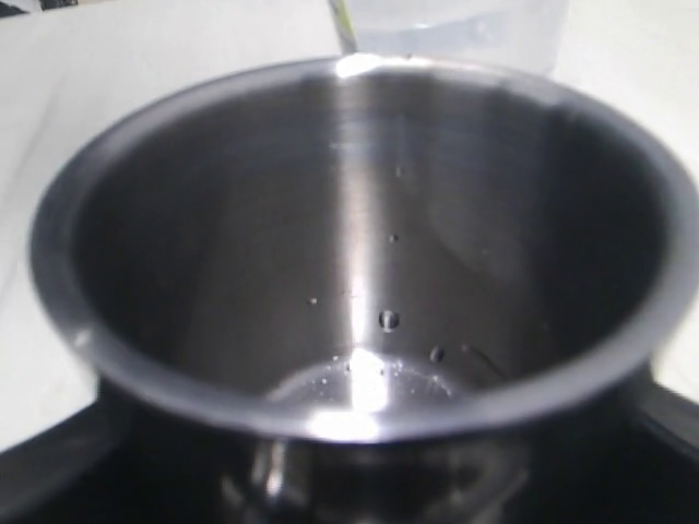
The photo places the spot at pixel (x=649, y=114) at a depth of 240 millimetres.
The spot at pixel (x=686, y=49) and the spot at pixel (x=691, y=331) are 201 millimetres apart.
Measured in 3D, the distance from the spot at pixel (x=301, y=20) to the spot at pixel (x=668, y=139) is 257 millimetres.
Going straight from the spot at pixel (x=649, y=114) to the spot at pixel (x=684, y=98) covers 24 millimetres.
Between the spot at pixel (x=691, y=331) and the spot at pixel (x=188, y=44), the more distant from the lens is the spot at pixel (x=188, y=44).
